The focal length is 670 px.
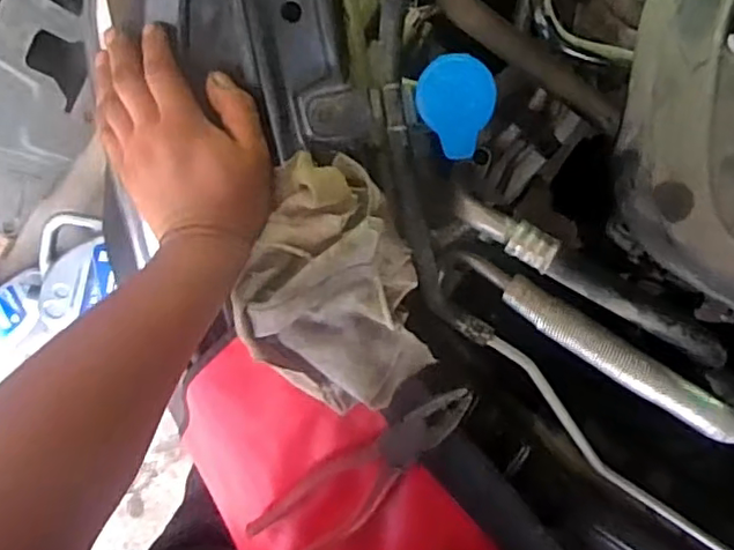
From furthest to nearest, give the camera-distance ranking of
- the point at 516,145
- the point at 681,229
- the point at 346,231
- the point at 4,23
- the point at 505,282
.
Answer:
1. the point at 4,23
2. the point at 516,145
3. the point at 505,282
4. the point at 346,231
5. the point at 681,229

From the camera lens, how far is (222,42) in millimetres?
444

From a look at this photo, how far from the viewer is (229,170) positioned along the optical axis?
1.409 ft

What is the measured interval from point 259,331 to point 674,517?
1.080ft

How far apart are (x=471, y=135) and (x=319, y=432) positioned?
0.24 meters

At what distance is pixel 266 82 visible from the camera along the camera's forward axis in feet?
1.45

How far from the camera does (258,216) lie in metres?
0.45

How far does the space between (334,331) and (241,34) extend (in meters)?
0.20

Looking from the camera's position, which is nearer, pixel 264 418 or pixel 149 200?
pixel 149 200

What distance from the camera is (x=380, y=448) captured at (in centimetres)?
47.9

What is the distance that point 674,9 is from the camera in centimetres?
33.4

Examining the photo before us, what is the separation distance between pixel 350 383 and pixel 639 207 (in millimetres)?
217

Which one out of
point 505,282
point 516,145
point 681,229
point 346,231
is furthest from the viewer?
point 516,145

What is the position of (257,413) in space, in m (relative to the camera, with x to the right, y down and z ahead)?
(-0.082, 0.104, 0.514)

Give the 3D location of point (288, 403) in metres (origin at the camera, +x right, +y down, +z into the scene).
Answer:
(-0.057, 0.095, 0.502)

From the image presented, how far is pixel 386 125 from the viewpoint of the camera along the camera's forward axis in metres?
0.44

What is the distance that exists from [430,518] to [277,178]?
0.27 m

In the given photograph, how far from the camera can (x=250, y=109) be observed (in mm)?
444

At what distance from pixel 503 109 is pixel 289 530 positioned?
393 millimetres

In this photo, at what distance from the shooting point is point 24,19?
113.1 centimetres

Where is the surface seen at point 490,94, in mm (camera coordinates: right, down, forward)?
(77, -112, 412)

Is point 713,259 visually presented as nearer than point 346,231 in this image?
Yes
